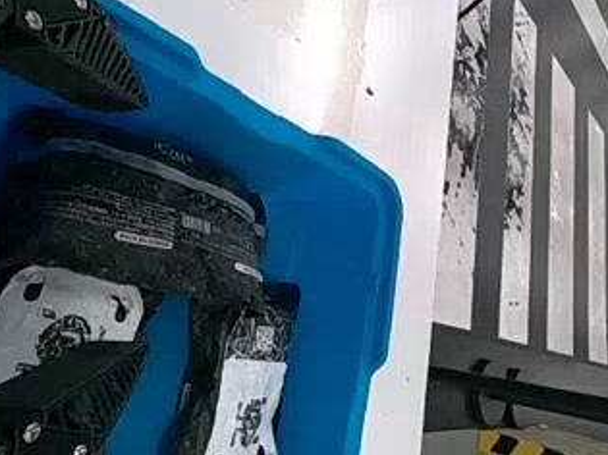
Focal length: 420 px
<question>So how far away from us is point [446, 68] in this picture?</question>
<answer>486 millimeters.</answer>
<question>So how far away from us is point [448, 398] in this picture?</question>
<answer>1853 millimeters.</answer>
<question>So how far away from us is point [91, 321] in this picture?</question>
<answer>179 millimeters.</answer>
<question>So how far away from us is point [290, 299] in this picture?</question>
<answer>274 millimeters.</answer>
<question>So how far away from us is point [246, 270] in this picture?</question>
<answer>208 millimeters.</answer>
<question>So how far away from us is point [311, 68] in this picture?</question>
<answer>338 millimeters.</answer>
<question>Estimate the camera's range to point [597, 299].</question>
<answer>3529 millimeters.</answer>
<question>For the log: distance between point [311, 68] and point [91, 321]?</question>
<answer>252 millimeters.</answer>
